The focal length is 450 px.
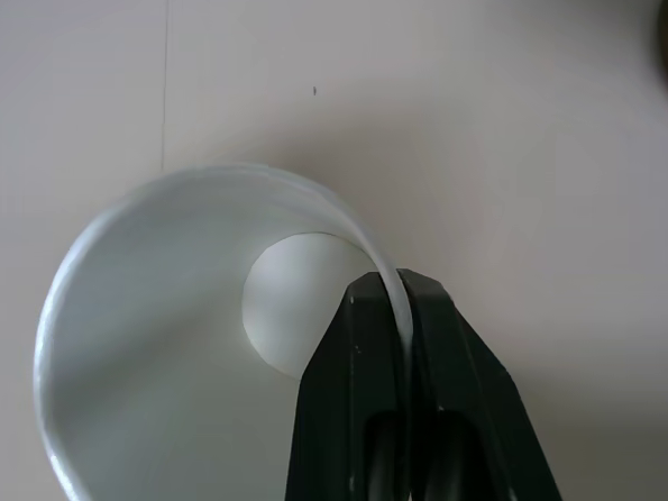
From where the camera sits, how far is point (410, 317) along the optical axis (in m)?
0.072

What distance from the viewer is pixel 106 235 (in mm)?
80

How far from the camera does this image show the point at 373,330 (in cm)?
6.7

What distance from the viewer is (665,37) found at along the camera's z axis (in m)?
0.151

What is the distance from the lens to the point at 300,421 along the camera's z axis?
59 millimetres

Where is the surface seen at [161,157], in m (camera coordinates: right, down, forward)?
(-0.098, -0.053, 0.253)

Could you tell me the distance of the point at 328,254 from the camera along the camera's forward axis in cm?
13.2

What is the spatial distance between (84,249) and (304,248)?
0.064 m

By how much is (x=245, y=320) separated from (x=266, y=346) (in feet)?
0.034

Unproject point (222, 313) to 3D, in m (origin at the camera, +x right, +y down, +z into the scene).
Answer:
(-0.033, 0.019, 0.131)

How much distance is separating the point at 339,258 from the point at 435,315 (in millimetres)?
64

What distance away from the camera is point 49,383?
82mm

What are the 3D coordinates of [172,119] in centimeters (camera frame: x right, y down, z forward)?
(-9.3, -7.5, 25.4)

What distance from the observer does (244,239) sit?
120mm

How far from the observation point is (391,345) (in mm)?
66
